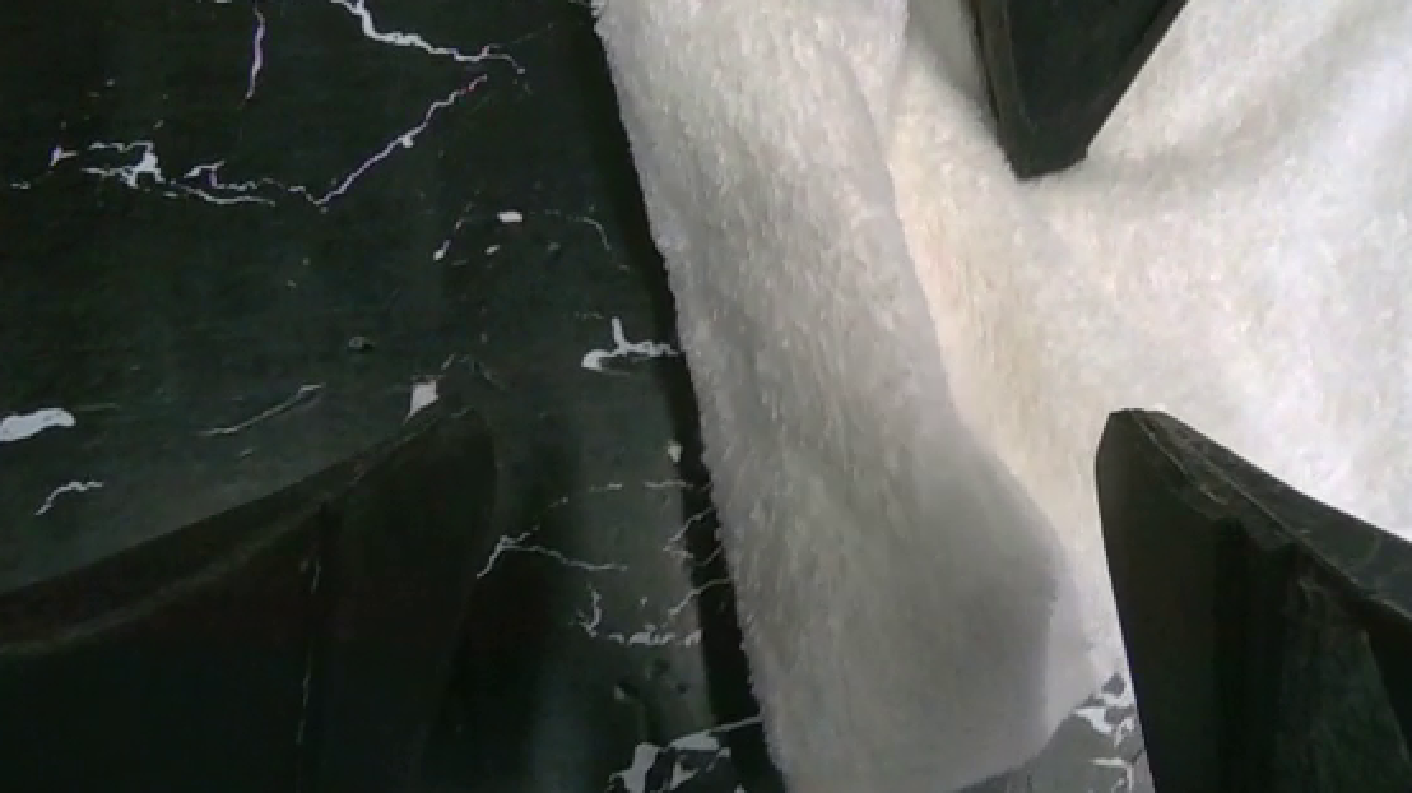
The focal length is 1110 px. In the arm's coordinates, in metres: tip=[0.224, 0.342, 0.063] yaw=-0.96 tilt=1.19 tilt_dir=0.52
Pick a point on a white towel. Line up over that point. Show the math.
White towel: pixel (1382, 253)
Going straight down, the gripper lands at: (773, 451)
Error right in the image ≈ 0.120 m
Error up in the image ≈ 0.043 m
Image right, in the arm's axes = (cos(yaw), sin(yaw)) = (cos(-0.96), sin(-0.96)) = (0.574, -0.819)
Image up, in the arm's axes = (-sin(yaw), cos(yaw)) = (0.819, 0.574)
Move = error right · image right + error up · image up = 0.120 · (0.574, -0.819) + 0.043 · (0.819, 0.574) = (0.104, -0.074) m
Goal = tip + move = (0.224, 0.342) + (0.104, -0.074) = (0.328, 0.268) m
Distance to move = √(0.104² + (-0.074)²) = 0.128 m
Lined up before the move (within 0.02 m)? 0.128 ≥ 0.02, so no
